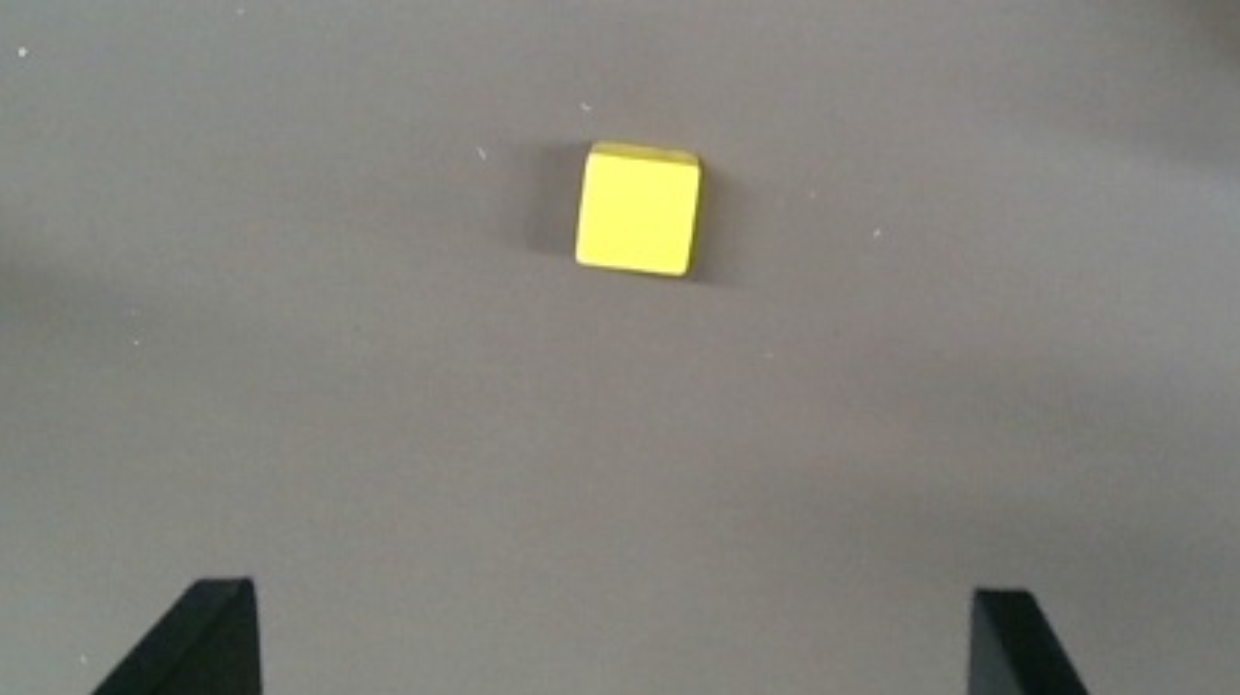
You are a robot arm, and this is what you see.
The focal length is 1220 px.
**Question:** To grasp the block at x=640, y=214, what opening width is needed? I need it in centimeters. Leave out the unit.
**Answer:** 5.4

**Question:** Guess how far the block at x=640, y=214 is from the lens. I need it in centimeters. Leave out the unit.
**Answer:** 52.9

